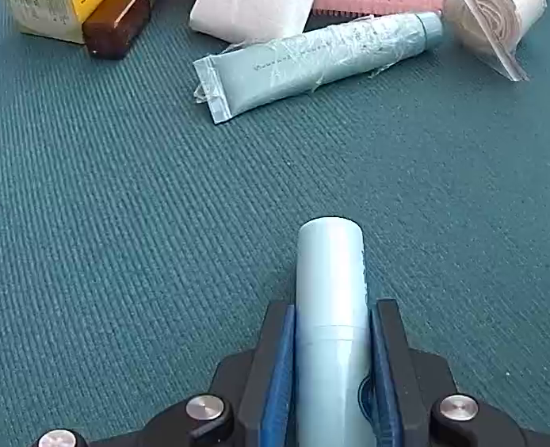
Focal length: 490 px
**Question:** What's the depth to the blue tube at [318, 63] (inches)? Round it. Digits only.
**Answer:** 7

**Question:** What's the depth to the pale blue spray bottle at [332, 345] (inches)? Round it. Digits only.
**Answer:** 4

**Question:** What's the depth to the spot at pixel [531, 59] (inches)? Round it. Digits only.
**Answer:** 8

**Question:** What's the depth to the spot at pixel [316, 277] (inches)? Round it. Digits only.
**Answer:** 5

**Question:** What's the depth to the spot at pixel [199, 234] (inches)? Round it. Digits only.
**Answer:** 6

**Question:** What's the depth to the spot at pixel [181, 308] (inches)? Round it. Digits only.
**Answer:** 5

